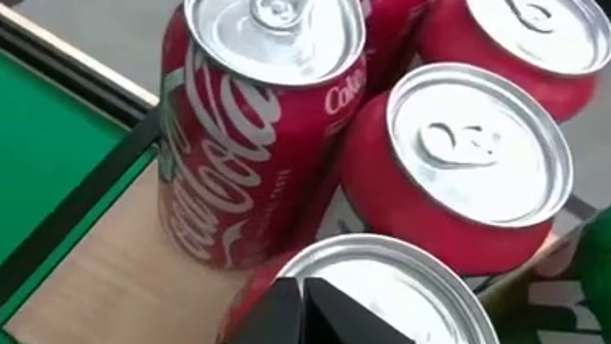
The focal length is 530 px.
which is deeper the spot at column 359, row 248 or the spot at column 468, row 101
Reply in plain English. The spot at column 468, row 101 is the more distant one.
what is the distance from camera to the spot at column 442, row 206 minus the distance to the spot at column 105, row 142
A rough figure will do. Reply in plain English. Roughly -29 centimetres.
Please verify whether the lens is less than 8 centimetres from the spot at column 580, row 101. No.
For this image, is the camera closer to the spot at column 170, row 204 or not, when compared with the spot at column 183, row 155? No.
